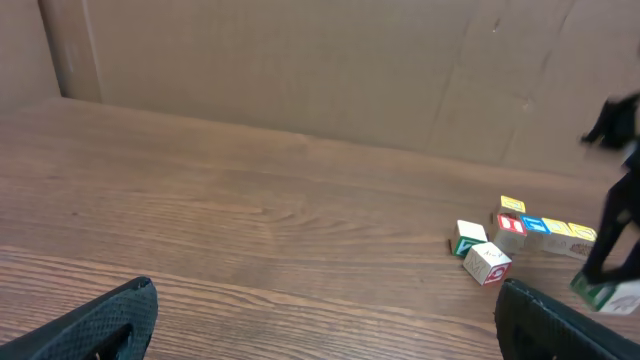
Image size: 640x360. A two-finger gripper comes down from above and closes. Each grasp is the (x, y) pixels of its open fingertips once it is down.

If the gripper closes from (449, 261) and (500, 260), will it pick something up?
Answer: Yes

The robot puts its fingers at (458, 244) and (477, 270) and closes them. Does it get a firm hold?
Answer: No

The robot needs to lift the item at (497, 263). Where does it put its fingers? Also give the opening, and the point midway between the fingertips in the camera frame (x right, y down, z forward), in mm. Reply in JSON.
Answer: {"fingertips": [[448, 232], [489, 286]], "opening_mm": 83, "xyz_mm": [165, 85, 364]}

